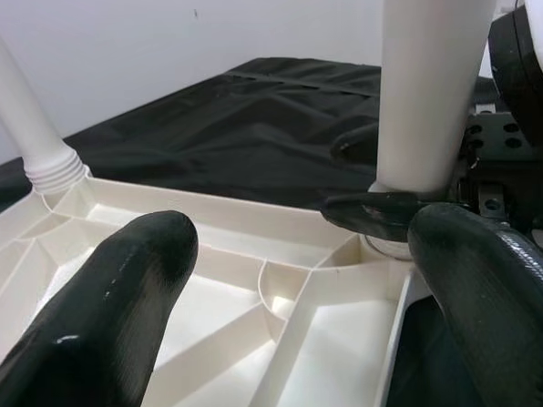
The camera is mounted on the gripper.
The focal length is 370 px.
The point at [19, 209] appears at a camera distance of 30cm.
The vector from the point at [455, 276] to the point at [511, 56] has a length of 10cm.
The distance between the lens and the point at [484, 239] is 7cm.
The straight-line distance between the point at [19, 209] and the point at [541, 273] is 35cm.
